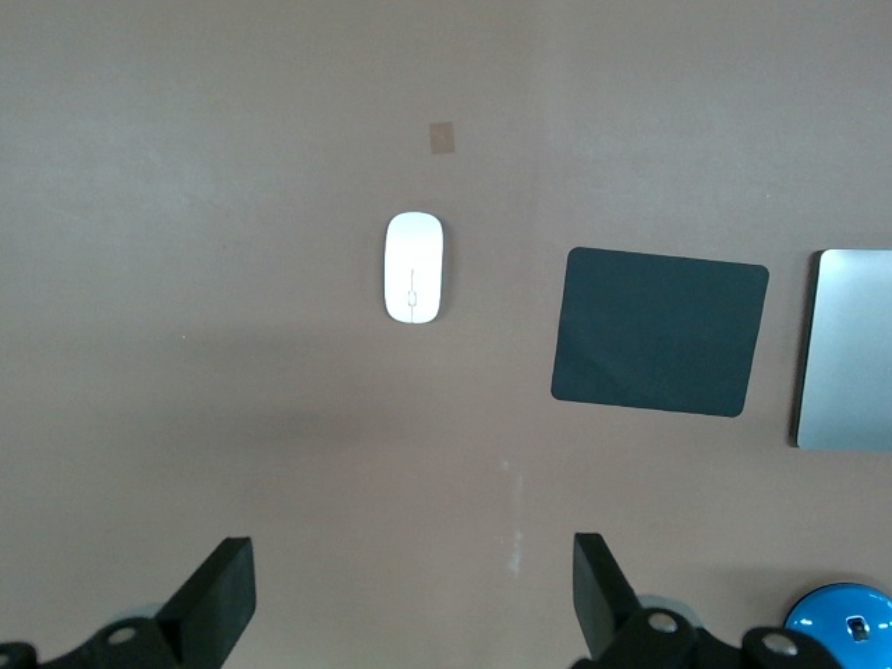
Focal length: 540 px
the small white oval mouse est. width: 56 mm
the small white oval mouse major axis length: 112 mm
